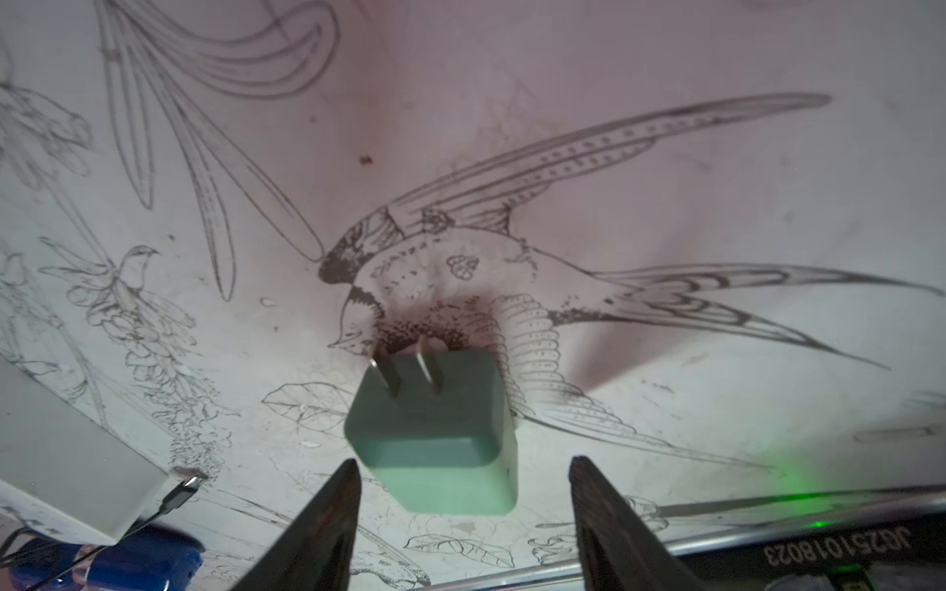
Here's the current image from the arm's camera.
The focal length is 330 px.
> What would it take, sideways and vertically, for the arm to point at the green adapter at x=435, y=440 in centimetres?
0.8 to the left, 2.0 up
